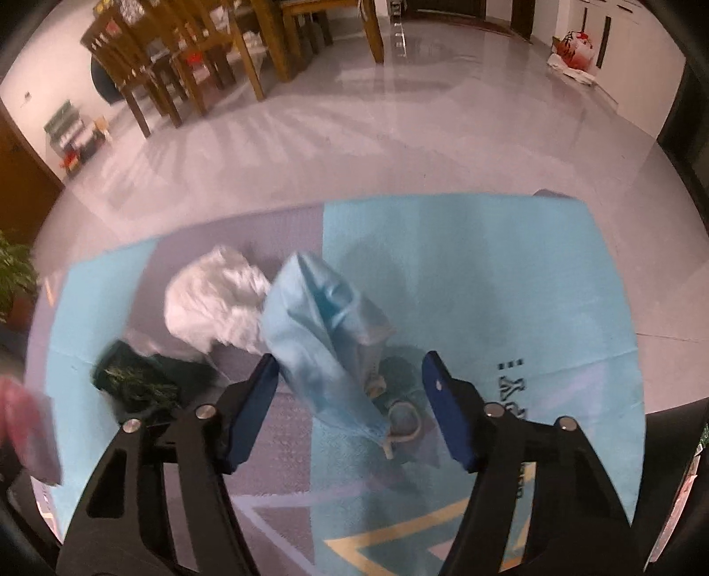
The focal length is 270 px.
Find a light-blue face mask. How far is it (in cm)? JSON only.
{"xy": [326, 335], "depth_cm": 10.6}
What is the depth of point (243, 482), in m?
0.13
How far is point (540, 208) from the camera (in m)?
0.18
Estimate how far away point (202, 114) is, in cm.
104.5
